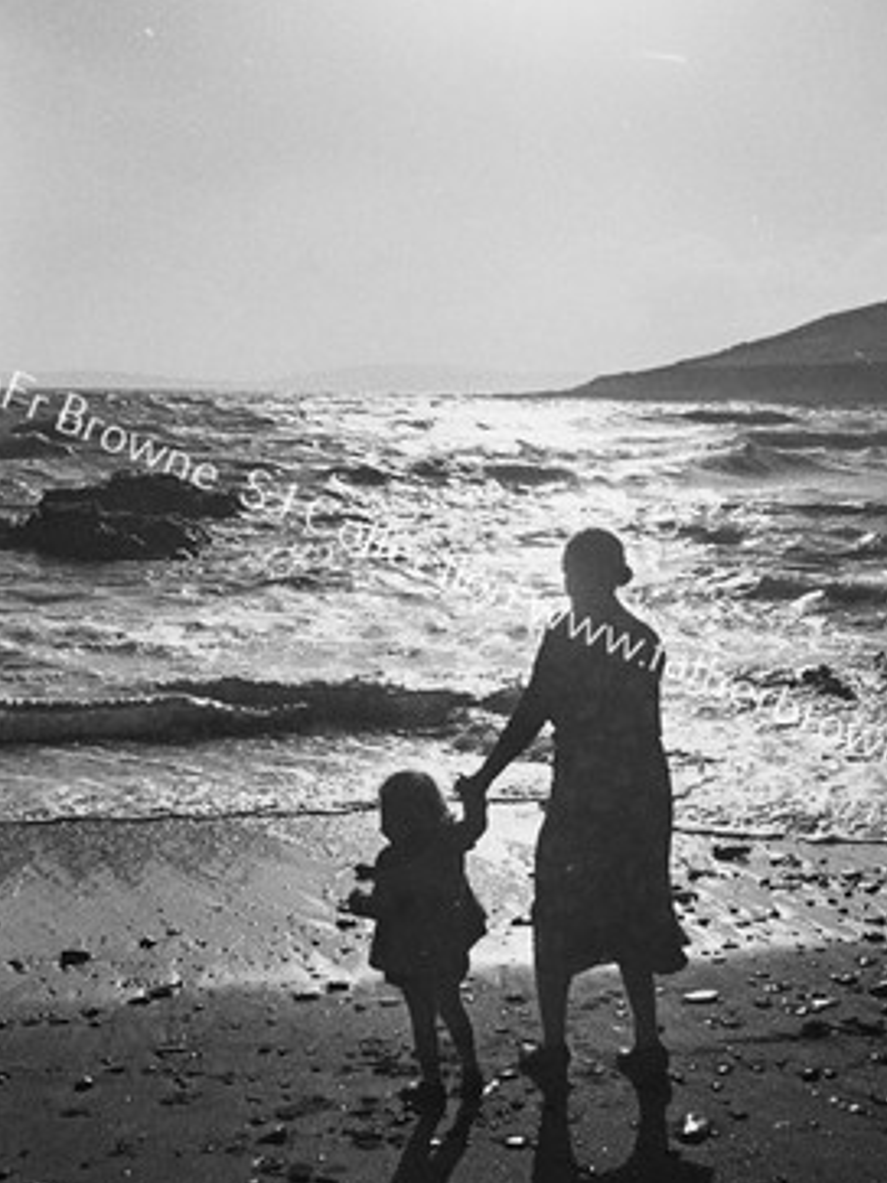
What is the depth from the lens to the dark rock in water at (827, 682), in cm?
725.4
